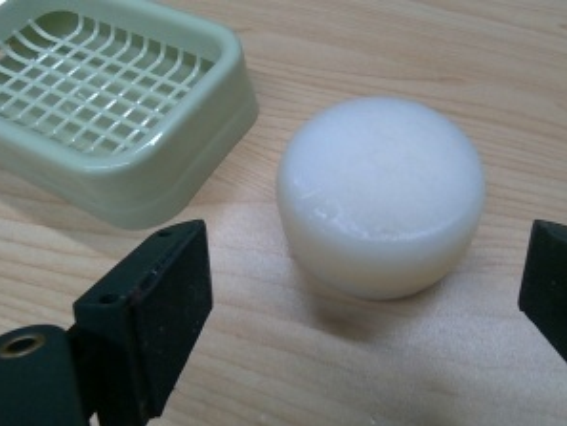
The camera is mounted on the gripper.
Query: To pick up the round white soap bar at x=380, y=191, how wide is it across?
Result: Close to 6.1 centimeters.
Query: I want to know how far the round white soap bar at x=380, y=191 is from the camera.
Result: I'd say 11.9 centimeters.
